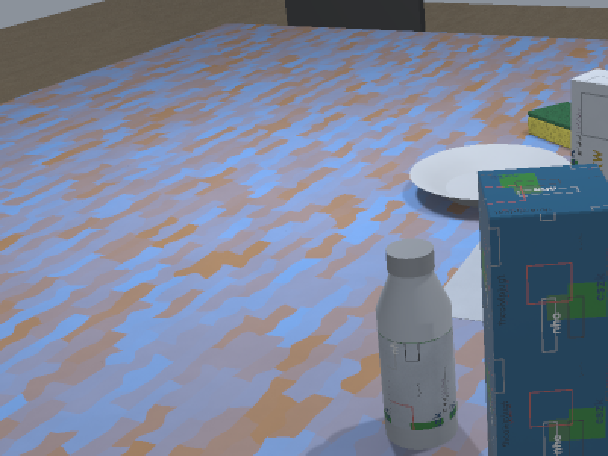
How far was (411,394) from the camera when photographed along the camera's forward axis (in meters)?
0.636

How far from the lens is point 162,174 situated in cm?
120.5

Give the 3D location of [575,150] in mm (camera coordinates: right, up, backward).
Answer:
(226, 64, -822)

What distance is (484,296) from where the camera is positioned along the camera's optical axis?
54.2 cm

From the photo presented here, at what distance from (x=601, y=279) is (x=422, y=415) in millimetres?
199

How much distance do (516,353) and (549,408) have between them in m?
0.037

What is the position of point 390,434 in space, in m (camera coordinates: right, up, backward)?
(0.057, -0.135, -0.662)

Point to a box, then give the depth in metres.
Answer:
(552, 356), 0.499 metres

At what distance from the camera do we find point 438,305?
0.621 metres

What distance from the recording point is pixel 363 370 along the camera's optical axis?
75.0cm

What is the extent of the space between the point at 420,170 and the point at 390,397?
47.0cm

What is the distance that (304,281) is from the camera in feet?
2.957

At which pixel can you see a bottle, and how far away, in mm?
(416, 349), 622 mm

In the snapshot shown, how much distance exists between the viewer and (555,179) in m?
0.509

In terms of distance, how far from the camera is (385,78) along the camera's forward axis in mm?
1528
